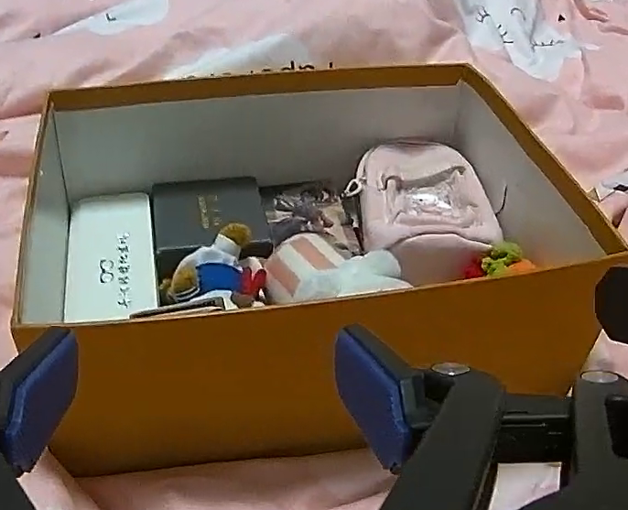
the orange box at <299, 391> camera depth: 314 millimeters
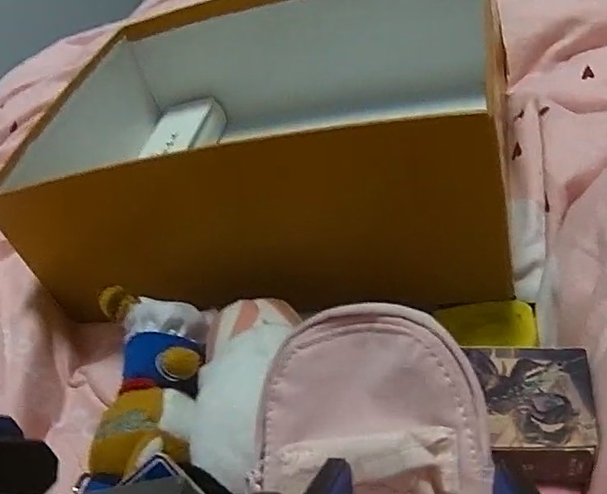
the dark printed box at <539, 411> camera depth: 221 millimeters
